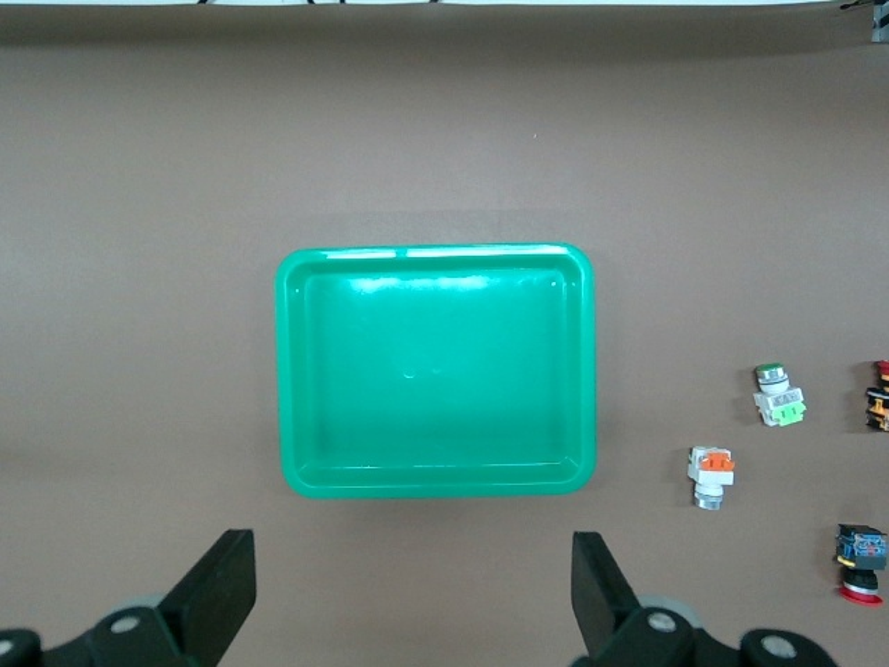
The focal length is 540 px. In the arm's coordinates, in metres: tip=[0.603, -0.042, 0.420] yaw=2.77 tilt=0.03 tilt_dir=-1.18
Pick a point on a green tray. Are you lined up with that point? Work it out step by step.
Green tray: pixel (436, 367)
Spot straight below the gripper: (447, 370)
Offset right in the picture ~ -0.012 m
Offset up in the picture ~ 0.003 m
Picture right, in the arm's axes = (cos(yaw), sin(yaw)) = (cos(2.77), sin(2.77)) = (-0.932, 0.363)
Picture up, in the arm's axes = (-sin(yaw), cos(yaw)) = (-0.363, -0.932)
Move = offset right * picture right + offset up * picture up = -0.012 * (-0.932, 0.363) + 0.003 * (-0.363, -0.932) = (0.010, -0.007) m
Goal = tip + move = (0.603, -0.042) + (0.010, -0.007) = (0.613, -0.049) m
Length of the move = sqrt(0.010**2 + (-0.007)**2) = 0.012 m
Lined up (within 0.02 m)? 0.012 < 0.02, so yes
